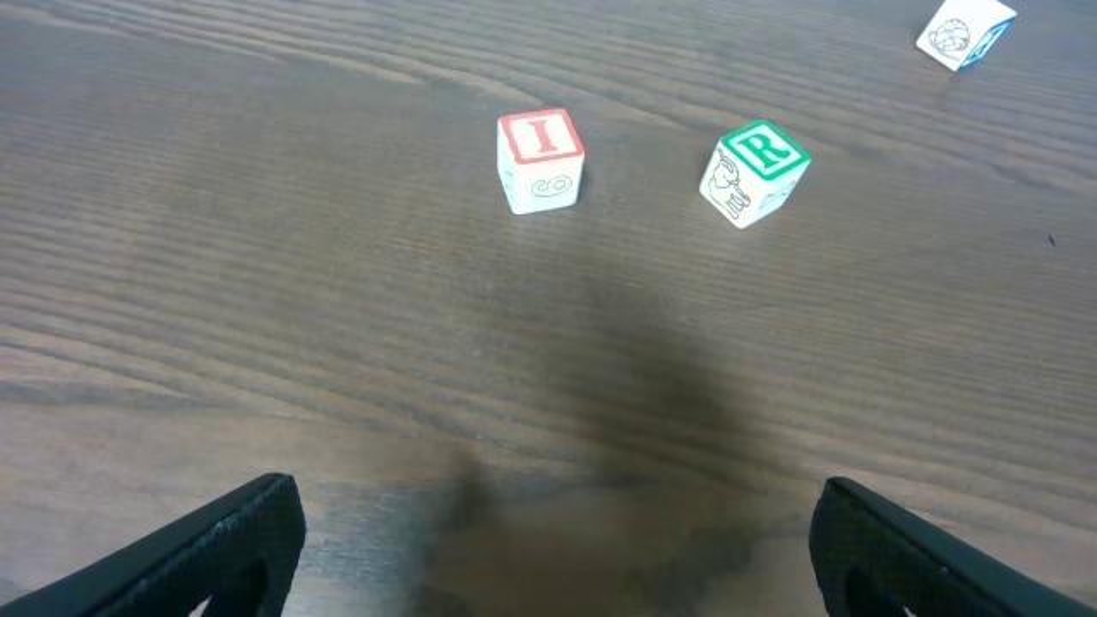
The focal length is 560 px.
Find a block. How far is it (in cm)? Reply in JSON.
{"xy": [542, 153], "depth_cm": 22.3}
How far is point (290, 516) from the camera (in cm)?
9.5
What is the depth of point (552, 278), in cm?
22.8
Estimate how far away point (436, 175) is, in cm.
25.2
